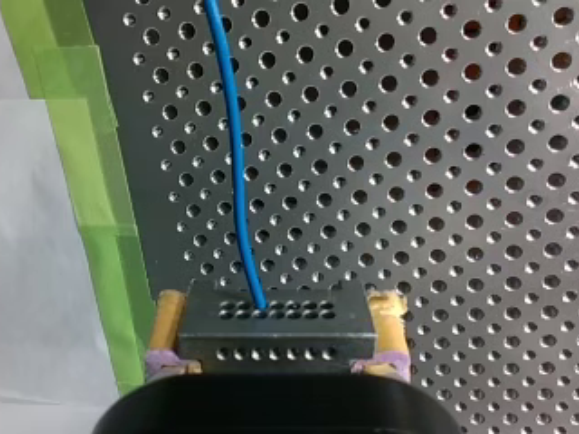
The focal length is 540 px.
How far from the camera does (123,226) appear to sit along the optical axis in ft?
1.118

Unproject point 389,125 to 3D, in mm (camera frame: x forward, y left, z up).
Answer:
(301, -55, 50)

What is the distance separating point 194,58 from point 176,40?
1.3 centimetres

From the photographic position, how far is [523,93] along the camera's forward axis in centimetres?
27.4

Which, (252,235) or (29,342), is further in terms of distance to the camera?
(29,342)

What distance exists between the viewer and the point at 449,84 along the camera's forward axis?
27.7cm

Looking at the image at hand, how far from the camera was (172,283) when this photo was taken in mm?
352

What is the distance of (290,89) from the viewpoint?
0.951ft

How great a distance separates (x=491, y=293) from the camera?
319mm

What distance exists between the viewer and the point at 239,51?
286 mm

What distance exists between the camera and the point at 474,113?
0.288 m

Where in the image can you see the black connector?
(275,331)

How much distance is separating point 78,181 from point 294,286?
0.148 m

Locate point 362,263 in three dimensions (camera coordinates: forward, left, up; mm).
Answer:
(329, -44, -28)

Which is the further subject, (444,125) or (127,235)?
(127,235)

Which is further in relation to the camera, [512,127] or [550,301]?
[550,301]

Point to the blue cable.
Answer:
[236, 154]

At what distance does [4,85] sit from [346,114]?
19.9 cm

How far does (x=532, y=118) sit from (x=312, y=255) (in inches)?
5.46
